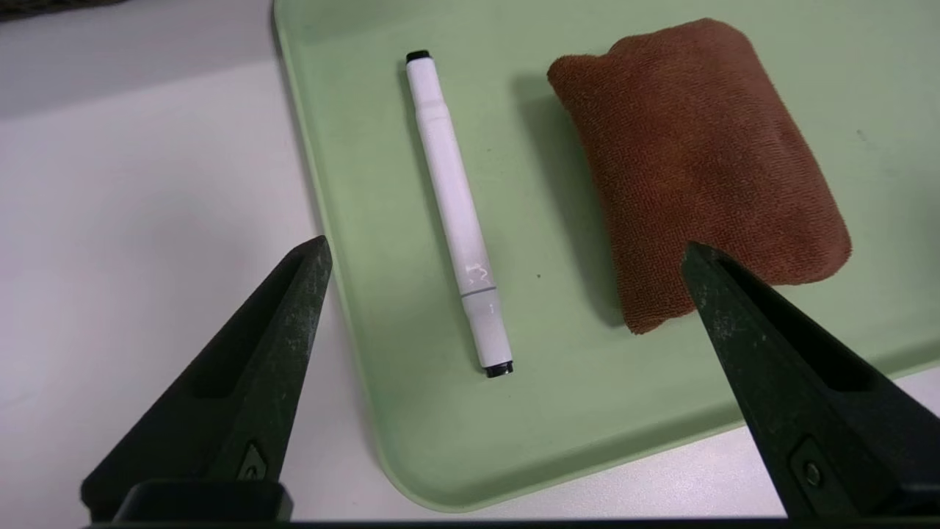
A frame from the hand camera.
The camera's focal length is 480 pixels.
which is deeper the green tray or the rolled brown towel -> The green tray.
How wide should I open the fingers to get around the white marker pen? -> Approx. 16 millimetres.
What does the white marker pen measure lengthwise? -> Approx. 150 millimetres.
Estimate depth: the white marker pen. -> Approx. 206 millimetres.
